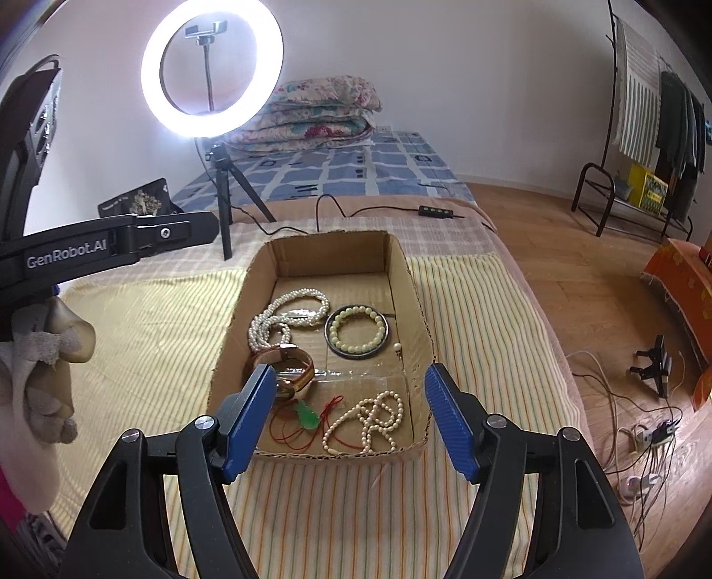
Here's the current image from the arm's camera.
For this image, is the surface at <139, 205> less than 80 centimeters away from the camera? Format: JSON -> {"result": true}
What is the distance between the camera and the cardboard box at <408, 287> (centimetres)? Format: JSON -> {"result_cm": 27.1}
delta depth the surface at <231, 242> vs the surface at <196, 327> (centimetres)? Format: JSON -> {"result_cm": 14.9}
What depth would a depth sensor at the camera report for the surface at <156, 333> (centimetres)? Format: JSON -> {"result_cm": 31.2}
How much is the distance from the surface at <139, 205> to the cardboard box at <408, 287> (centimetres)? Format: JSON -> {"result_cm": 54.7}
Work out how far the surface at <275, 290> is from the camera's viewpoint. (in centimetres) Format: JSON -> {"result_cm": 35.2}
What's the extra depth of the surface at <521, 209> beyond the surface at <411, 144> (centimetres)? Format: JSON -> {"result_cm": 20.4}
